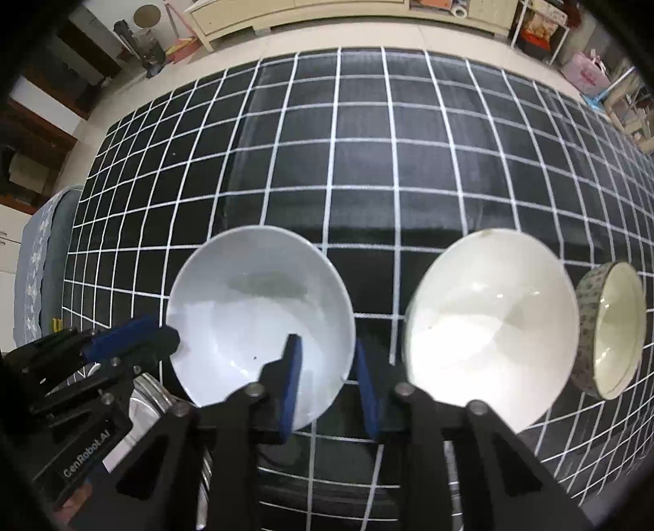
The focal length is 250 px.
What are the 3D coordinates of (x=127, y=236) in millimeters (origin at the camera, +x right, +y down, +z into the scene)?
(-216, -45, 199)

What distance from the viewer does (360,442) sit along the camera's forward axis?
0.146 metres

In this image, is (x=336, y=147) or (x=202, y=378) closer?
(x=202, y=378)

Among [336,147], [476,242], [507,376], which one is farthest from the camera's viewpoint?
[336,147]

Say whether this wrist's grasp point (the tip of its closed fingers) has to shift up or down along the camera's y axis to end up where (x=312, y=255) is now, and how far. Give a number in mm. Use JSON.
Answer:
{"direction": "up", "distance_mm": 48}

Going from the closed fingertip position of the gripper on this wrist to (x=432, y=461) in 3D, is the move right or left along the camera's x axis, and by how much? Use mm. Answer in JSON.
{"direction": "right", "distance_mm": 25}

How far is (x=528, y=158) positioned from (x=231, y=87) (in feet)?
1.019

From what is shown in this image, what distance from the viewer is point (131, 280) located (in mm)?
191

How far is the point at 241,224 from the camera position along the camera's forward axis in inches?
6.95

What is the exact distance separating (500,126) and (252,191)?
227mm

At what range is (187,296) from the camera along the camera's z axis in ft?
0.474

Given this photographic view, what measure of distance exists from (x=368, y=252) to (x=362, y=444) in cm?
13.4

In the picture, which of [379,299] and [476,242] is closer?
[476,242]

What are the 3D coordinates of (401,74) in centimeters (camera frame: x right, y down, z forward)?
(7.0, -19.7, 17.4)

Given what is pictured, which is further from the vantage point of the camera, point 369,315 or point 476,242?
point 369,315

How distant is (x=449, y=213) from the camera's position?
15.4cm

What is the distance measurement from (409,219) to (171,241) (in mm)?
196

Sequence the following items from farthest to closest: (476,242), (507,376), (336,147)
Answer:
(336,147) → (507,376) → (476,242)

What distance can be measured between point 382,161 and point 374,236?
5.9 cm

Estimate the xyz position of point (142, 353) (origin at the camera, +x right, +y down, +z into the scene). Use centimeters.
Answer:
(-11.1, 4.5, 11.3)

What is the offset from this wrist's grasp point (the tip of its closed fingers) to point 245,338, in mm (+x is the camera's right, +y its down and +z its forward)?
(-58, 5, 30)

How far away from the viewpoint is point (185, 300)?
0.144 meters

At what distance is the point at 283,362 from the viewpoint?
0.323ft

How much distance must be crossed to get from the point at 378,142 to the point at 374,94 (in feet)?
0.197

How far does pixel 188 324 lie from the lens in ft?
0.474

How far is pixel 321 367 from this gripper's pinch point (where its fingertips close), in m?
0.023

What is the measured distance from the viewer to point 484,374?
5.38 inches
